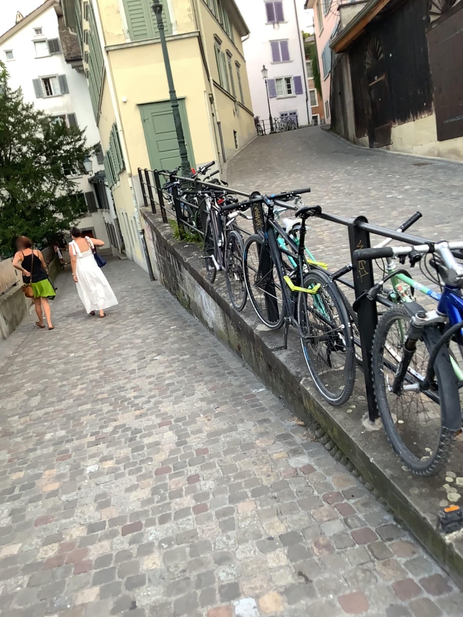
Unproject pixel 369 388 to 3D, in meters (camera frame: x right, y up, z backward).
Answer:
(0.63, -0.38, -2.36)

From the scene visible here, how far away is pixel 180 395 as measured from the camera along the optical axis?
4.20m

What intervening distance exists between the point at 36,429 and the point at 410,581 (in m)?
3.13

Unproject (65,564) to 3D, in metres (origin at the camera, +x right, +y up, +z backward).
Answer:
(-0.76, -1.16, -2.31)

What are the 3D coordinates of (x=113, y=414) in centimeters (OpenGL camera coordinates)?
(-95, -86, -407)

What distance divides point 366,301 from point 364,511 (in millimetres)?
933

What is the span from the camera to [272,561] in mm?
2062

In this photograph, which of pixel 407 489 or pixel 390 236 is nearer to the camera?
pixel 390 236

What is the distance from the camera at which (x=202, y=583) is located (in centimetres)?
202

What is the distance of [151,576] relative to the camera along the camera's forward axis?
2113mm

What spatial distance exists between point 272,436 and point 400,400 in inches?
41.5

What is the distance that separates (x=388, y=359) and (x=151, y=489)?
147 centimetres

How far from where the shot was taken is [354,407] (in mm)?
2498

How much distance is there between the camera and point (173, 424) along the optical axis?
3.64 m

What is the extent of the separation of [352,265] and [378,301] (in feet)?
0.67

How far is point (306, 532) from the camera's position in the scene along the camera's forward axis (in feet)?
7.21

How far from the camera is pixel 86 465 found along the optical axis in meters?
3.25

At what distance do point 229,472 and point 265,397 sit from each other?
1.06m

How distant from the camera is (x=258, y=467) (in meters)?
2.80
